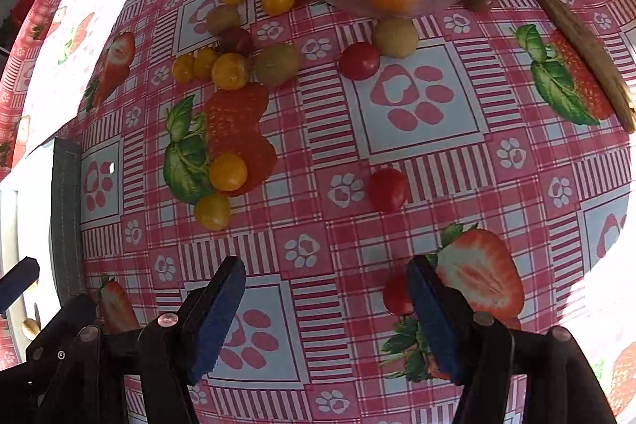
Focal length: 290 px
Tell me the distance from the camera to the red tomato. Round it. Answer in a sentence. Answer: The z-distance from the camera to the red tomato is 14cm.
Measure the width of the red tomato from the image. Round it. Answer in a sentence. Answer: A gripper closing on the red tomato needs an opening of about 2cm.
